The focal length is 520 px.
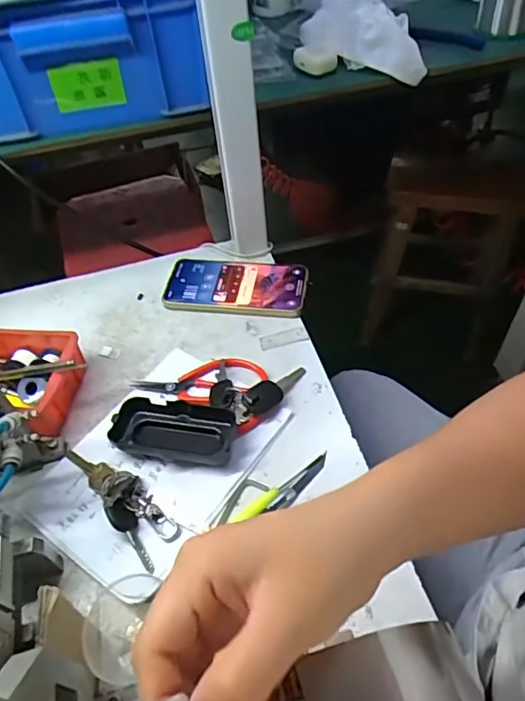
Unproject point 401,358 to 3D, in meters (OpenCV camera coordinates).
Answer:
(0.356, 0.020, 1.344)

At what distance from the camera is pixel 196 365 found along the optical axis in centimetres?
54.3

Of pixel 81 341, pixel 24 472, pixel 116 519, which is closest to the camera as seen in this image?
pixel 116 519

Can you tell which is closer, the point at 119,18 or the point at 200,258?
the point at 119,18

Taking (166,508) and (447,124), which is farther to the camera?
(447,124)

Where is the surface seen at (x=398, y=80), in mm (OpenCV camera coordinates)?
(168, -333, 648)

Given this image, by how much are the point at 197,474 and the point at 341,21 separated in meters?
0.56

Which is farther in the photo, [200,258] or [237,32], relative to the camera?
[200,258]

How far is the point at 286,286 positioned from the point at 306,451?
205 millimetres

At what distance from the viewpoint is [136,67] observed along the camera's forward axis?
55.7 centimetres

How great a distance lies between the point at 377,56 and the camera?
24.35 inches

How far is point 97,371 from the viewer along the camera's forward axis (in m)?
0.55

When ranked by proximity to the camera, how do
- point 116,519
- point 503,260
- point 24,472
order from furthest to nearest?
1. point 503,260
2. point 24,472
3. point 116,519

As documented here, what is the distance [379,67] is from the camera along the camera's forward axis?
630 mm

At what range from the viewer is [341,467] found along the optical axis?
0.46 metres

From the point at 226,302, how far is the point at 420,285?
78.5cm

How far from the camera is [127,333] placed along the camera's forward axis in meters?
0.58

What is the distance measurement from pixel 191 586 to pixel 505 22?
30.76 inches

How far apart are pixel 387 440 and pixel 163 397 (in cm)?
26.8

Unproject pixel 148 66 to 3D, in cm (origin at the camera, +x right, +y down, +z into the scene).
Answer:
(-12.1, -30.2, 55.8)

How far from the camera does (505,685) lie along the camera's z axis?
1.062 ft

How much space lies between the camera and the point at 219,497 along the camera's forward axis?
0.44 meters

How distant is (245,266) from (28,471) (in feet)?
1.06
